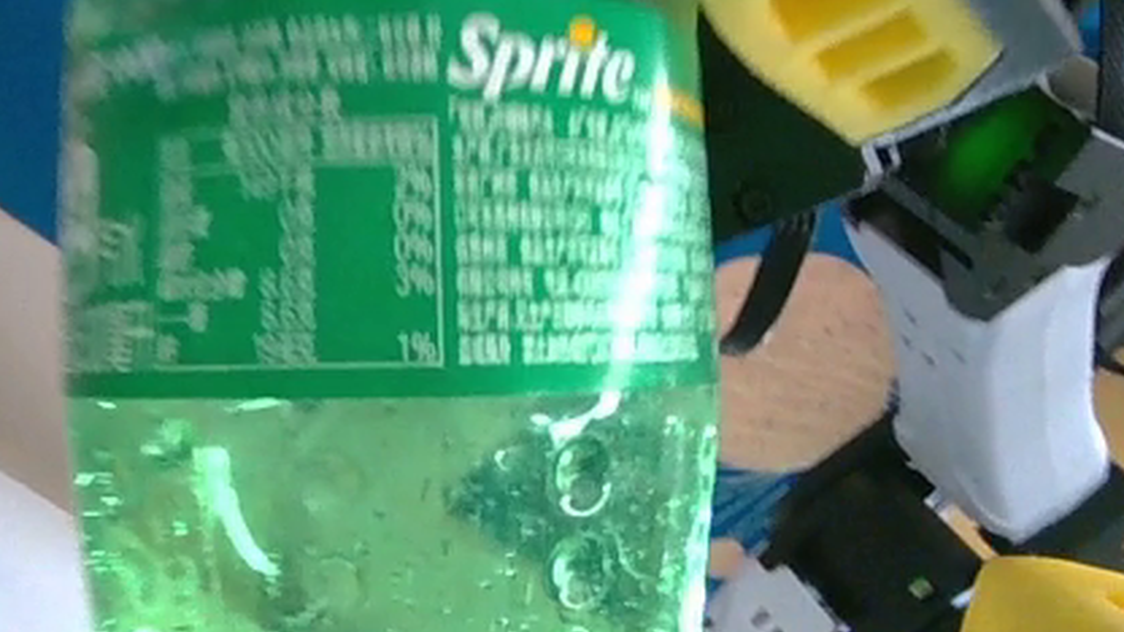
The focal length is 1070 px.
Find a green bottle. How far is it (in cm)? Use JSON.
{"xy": [393, 374], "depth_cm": 8.0}
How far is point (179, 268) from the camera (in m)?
0.084
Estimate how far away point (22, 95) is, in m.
0.684
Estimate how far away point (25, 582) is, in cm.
63.6
